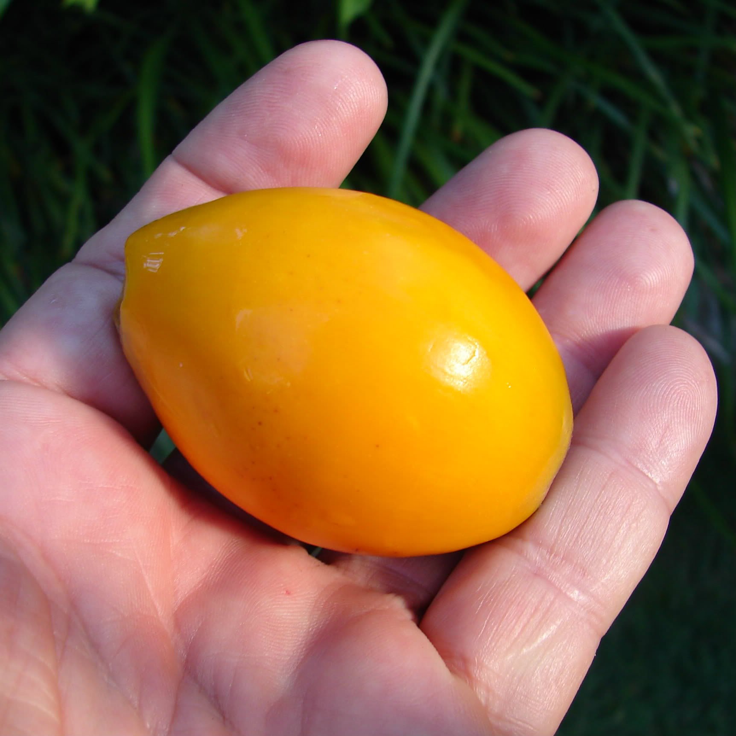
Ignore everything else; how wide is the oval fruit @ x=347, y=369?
4.7 cm
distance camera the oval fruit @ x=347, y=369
14.3 cm
